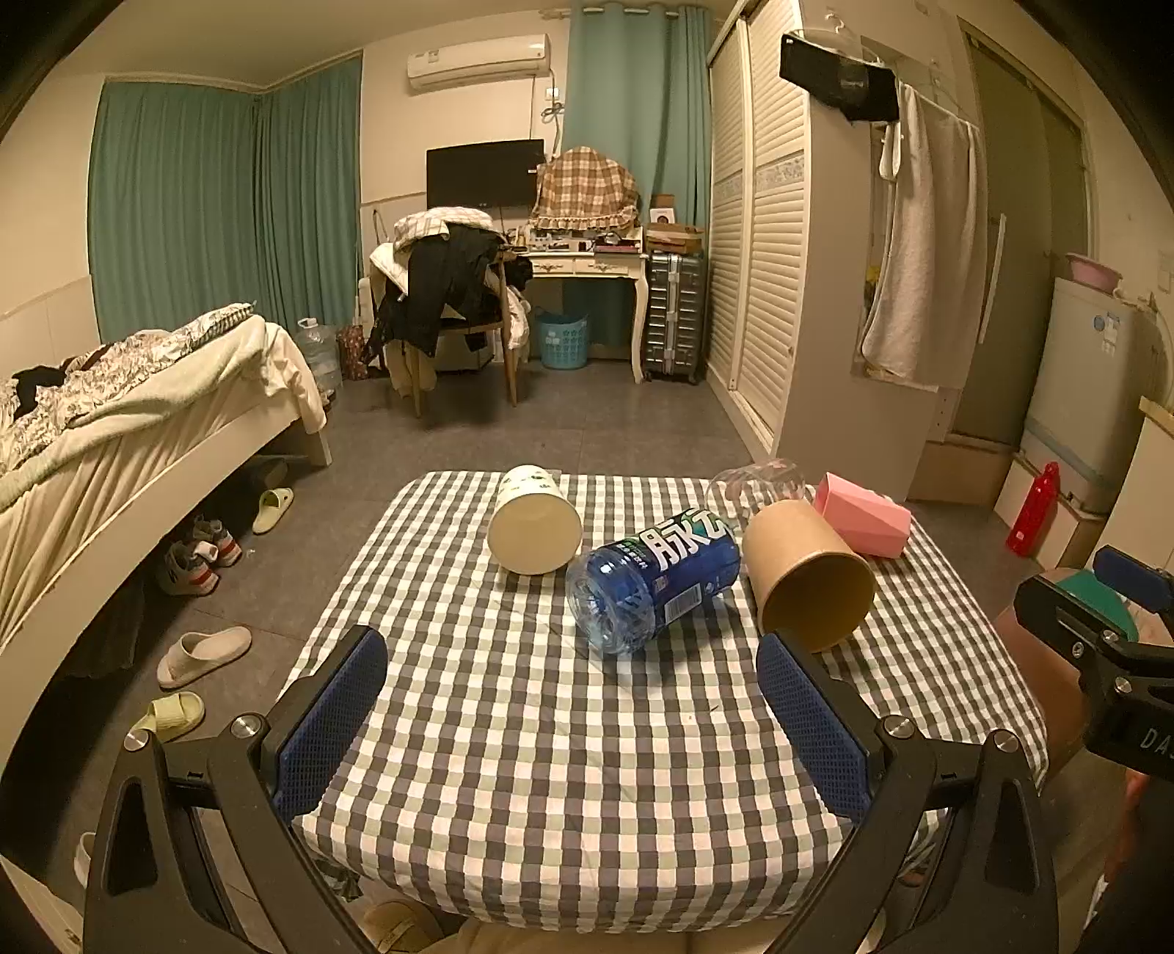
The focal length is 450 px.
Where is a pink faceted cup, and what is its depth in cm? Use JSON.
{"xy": [864, 513], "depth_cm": 34.4}
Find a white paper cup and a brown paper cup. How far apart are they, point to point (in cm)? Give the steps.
White paper cup: at (534, 522), depth ≈ 33.5 cm
Brown paper cup: at (811, 577), depth ≈ 31.5 cm
Difference in the image plane ≈ 22.0 cm
Depth difference = 33.5 - 31.5 = 2.0 cm
Distance = sqrt(difference in the image plane^2 + depth difference^2) = sqrt(22.0^2 + 2.0^2) = 22.1 cm
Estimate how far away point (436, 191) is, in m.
2.21
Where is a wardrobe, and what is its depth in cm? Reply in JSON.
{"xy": [771, 241], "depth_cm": 138.5}
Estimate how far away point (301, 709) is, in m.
0.07
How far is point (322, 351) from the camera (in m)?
2.29
